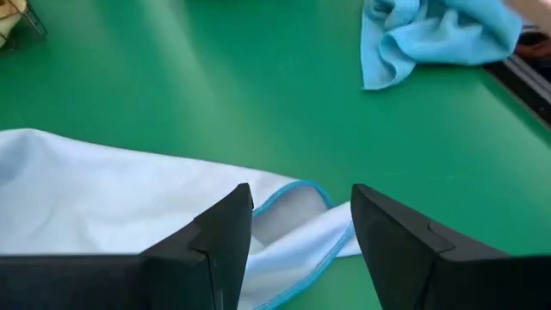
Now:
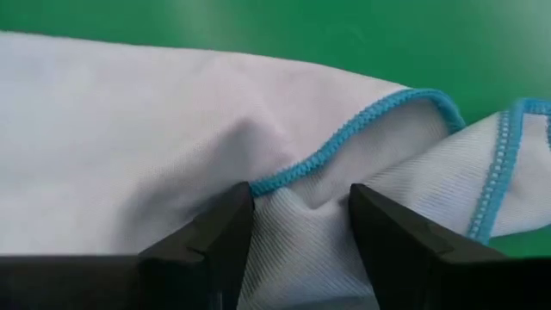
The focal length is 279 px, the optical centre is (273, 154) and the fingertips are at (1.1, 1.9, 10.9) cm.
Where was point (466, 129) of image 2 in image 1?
[335, 207]
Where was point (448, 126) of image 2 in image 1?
[328, 204]
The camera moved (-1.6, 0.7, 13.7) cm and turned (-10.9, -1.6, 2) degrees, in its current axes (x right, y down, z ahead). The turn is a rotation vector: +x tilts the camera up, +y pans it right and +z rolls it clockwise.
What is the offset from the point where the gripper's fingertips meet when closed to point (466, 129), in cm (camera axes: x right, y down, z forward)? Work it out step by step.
In image 1: (335, 207)
Lens distortion: small
Without the rotation = (335, 207) rotated by (10.9, 1.6, -2) degrees = (343, 151)
Disparity in x = 343 - 466 = -123 px
Pixels from centre = 343 - 273 = 70 px
Depth = (focal length * move right - pixels from centre * move ahead) / disparity = (279 * (-1.6) - 70 * 13.7) / (-123) = (-446.4 - 959) / (-123) = -1405.4 / (-123) = 11.4 cm
Right of the camera = (x - centre x) * depth / focal length = (466 - 273) * 11.4 / 279 = 7.9 cm
Down from the camera = (y - centre y) * depth / focal length = (129 - 154) * 11.4 / 279 = -1.0 cm
Offset = (right, down, depth) - fingertips = (7.9, -1.0, 11.4) - (1.1, 1.9, 10.9) = (6.8, -2.9, 0.5) cm
Between the fingers? no
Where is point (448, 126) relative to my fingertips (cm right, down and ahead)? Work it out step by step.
In image 1: (328, 204)
Lens distortion: small
Without the rotation = (328, 204) rotated by (10.9, 1.6, -2) degrees = (336, 148)
Disparity in x = 336 - 448 = -112 px
Pixels from centre = 336 - 273 = 63 px
Depth = (focal length * move right - pixels from centre * move ahead) / disparity = (279 * (-1.6) - 63 * 13.7) / (-112) = (-446.4 - 863.1) / (-112) = -1309.5 / (-112) = 11.7 cm
Right of the camera = (x - centre x) * depth / focal length = (448 - 273) * 11.7 / 279 = 7.3 cm
Down from the camera = (y - centre y) * depth / focal length = (126 - 154) * 11.7 / 279 = -1.2 cm
Offset = (right, down, depth) - fingertips = (7.3, -1.2, 11.7) - (1.1, 1.9, 10.9) = (6.2, -3.1, 0.8) cm
Between the fingers? no
